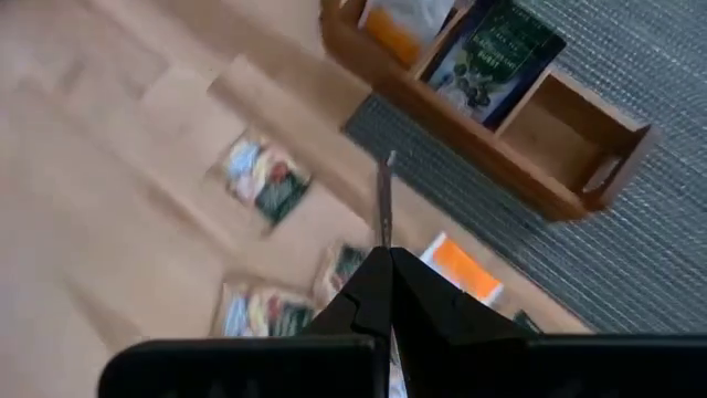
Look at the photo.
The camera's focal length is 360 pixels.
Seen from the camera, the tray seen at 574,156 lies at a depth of 288 mm.
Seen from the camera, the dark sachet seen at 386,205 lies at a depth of 293 mm.
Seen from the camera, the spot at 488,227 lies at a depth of 290 mm.
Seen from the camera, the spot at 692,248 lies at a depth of 284 mm.
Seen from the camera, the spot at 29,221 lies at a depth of 299 mm.
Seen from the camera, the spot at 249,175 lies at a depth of 298 mm.
